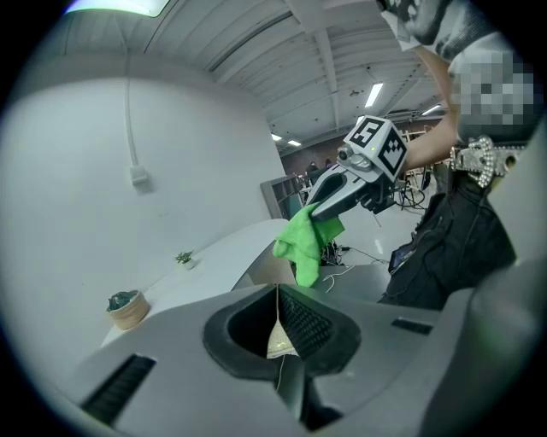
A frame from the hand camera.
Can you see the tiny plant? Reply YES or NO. YES.
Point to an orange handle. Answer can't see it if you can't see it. can't see it
